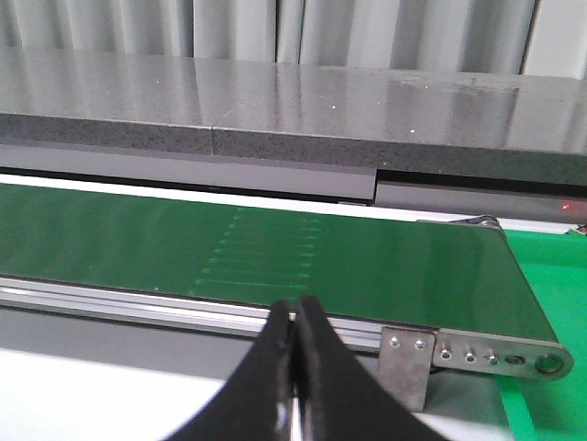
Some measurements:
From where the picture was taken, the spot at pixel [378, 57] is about 1177 mm away.
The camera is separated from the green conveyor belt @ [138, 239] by 380 mm.
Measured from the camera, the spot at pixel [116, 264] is 347 mm away.
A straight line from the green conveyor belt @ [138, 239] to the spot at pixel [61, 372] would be 113 mm long.
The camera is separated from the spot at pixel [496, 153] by 547 mm.
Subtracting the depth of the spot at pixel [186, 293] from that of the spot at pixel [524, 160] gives 228 mm.
